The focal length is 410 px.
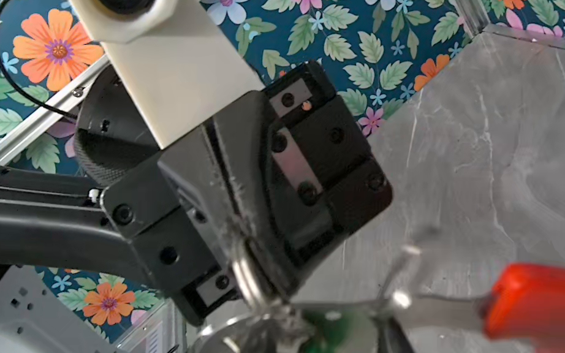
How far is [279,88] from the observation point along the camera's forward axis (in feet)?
0.59

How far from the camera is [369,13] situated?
0.75 meters

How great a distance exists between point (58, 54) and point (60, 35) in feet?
0.10

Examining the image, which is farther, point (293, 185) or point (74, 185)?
point (74, 185)

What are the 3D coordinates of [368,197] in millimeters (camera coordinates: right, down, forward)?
(38, 7, 178)

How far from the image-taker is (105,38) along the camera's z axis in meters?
0.14

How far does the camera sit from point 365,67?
79.8 cm

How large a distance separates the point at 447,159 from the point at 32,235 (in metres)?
0.53

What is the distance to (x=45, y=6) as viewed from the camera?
64.2 centimetres

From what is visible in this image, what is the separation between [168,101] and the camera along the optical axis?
15.6cm

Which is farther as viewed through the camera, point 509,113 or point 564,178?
point 509,113

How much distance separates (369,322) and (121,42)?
11.7cm

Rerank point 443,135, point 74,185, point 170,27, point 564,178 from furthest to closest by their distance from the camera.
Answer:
1. point 443,135
2. point 564,178
3. point 74,185
4. point 170,27

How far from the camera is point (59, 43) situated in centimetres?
67.0

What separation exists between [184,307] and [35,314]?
1.014 ft

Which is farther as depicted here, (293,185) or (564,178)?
(564,178)

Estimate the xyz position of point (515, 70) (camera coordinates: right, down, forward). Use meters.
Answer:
(0.382, -0.162, 0.630)

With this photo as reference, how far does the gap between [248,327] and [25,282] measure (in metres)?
0.40

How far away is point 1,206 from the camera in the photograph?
0.29 m

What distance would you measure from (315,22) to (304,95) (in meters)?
0.61

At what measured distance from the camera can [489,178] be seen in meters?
0.54

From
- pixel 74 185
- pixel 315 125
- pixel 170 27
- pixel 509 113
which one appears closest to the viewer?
pixel 170 27

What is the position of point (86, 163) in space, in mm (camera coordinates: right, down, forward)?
(-106, -9, 236)
